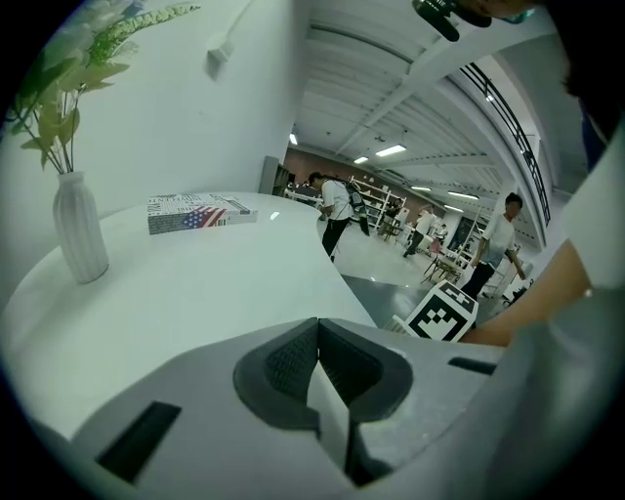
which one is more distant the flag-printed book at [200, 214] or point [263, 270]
flag-printed book at [200, 214]
